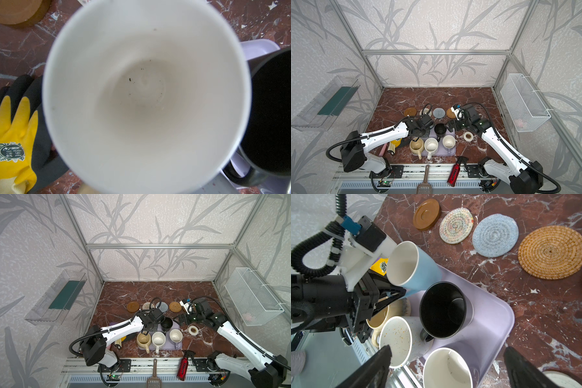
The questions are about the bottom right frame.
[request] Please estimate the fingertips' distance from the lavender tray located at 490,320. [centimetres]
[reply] The lavender tray located at 490,320 is 19.0 cm away.
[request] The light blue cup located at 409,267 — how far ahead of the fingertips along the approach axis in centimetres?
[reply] Close to 20.0 cm.
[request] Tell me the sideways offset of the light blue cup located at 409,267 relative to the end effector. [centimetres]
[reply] 8.1 cm to the left to line up with the light blue cup located at 409,267.
